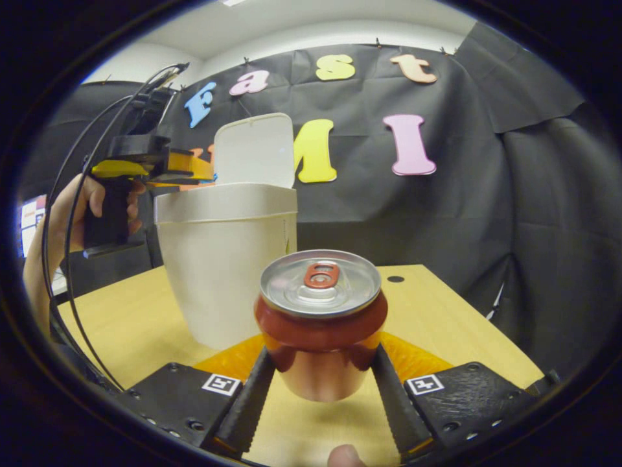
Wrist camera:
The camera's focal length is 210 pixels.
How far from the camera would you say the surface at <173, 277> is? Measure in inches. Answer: 10.2 inches
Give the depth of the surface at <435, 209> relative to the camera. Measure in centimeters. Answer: 64.8 centimeters
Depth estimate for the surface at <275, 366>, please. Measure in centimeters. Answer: 10.0 centimeters
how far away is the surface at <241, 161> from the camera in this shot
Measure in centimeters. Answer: 41.3 centimeters
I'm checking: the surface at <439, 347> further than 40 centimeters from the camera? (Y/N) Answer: N
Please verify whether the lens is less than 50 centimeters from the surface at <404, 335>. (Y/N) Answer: Y
